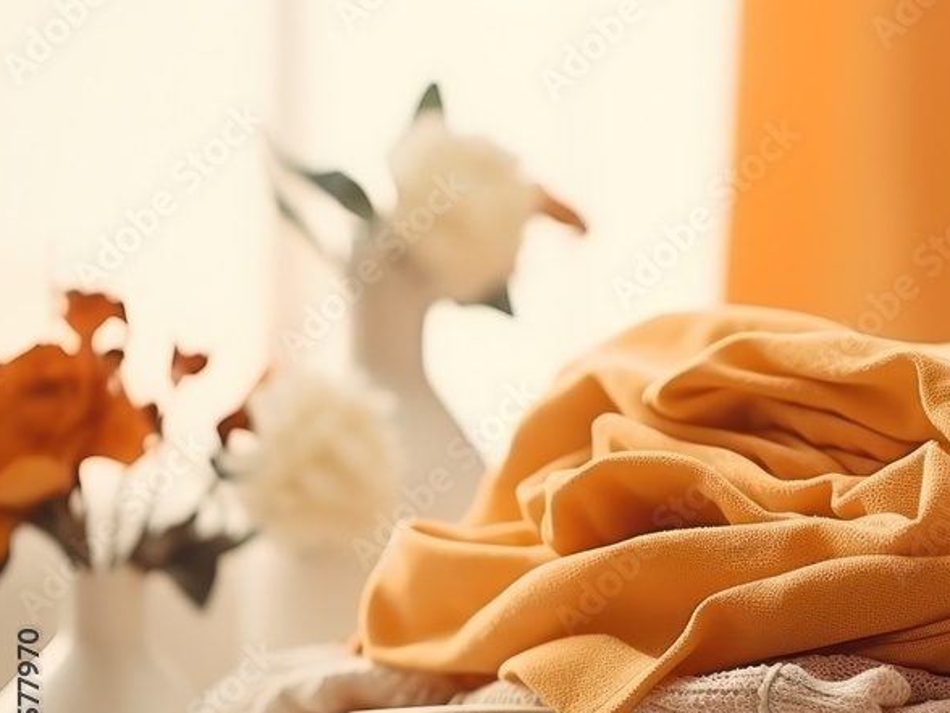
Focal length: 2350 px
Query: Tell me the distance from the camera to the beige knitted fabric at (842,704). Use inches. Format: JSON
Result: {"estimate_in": 30.8}
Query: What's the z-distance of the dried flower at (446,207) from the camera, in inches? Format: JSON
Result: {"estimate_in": 42.4}
